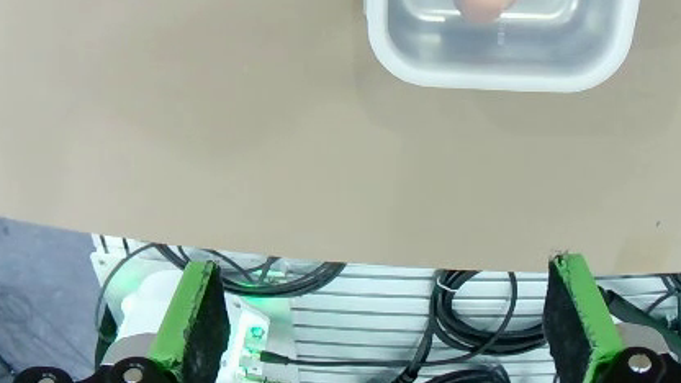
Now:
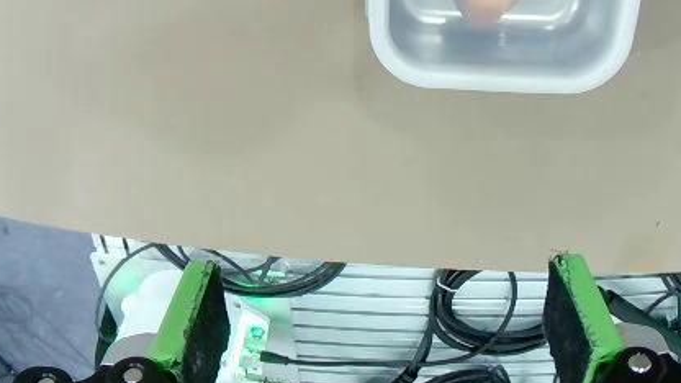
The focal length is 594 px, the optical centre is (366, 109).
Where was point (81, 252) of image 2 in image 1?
[80, 252]
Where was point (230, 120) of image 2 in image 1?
[229, 119]
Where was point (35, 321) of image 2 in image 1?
[35, 321]
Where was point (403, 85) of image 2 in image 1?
[403, 85]
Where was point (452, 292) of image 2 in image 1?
[452, 292]
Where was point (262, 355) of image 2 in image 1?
[262, 355]
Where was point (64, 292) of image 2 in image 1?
[64, 292]
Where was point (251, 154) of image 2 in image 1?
[250, 154]
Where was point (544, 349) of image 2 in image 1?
[544, 349]
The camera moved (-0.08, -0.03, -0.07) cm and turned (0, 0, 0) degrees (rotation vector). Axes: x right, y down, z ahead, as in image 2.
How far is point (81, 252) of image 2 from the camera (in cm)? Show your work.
Same point in image 1: (80, 252)
Lens distortion: too large to triangulate
Depth by eye ≈ 169.4 cm
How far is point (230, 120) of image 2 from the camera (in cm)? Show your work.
Same point in image 1: (229, 119)
Lens distortion: small
With the camera's turn undone = (229, 119) rotated by (0, 0, 0) degrees = (229, 119)
Shift in x = 229 - 230 = -1 px, too small to triangulate
Depth by eye ≈ 38.6 cm
